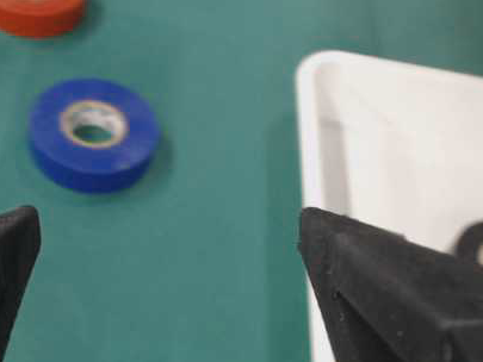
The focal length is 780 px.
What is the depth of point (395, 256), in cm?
11.5
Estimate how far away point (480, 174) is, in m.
0.499
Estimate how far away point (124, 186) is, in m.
0.436
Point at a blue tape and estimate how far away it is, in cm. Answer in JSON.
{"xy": [72, 161], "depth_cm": 42.1}
